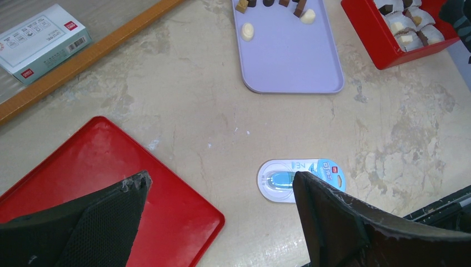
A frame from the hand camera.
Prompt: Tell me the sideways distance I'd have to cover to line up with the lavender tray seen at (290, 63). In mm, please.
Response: From here, 110 millimetres to the right.

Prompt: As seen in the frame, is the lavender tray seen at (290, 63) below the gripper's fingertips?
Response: No.

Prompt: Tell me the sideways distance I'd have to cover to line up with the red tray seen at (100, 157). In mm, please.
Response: From here, 191 millimetres to the left.

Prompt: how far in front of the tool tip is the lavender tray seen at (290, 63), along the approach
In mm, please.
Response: Approximately 346 millimetres.

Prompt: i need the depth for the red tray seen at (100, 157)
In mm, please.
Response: Looks like 340 millimetres.

